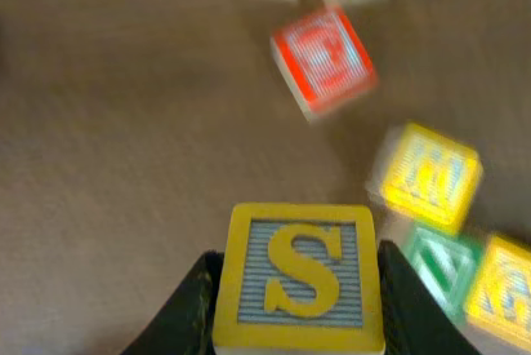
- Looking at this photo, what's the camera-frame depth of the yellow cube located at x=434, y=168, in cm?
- About 15.9cm.
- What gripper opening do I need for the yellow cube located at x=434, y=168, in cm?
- Somewhere near 3.4cm.
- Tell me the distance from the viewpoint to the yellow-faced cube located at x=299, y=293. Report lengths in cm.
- I'd estimate 7.8cm.
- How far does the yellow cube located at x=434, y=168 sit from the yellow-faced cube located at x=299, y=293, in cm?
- They're about 9.8cm apart.
